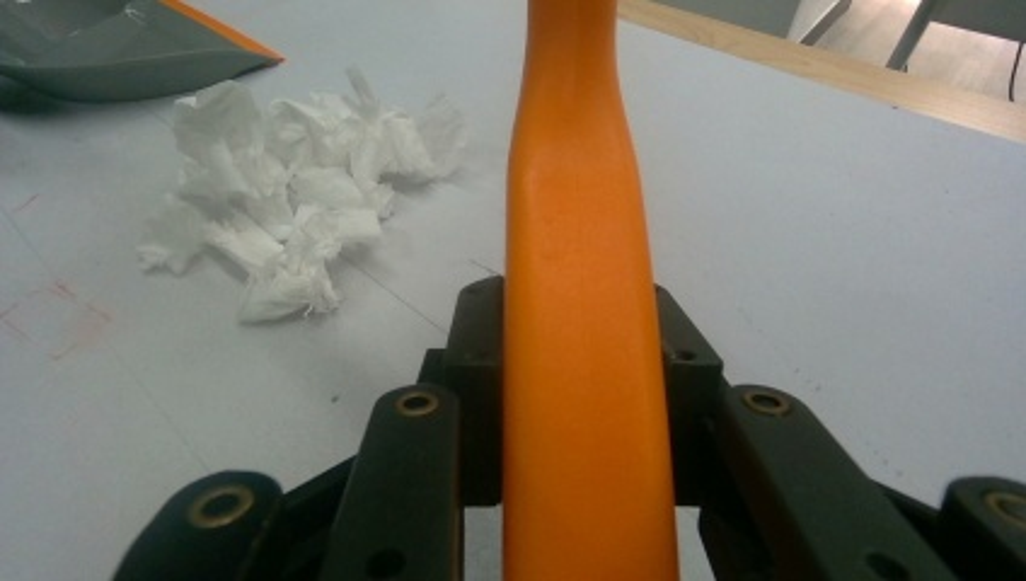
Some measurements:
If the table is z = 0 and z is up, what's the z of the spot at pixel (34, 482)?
0.0 cm.
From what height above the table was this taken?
17.0 cm.
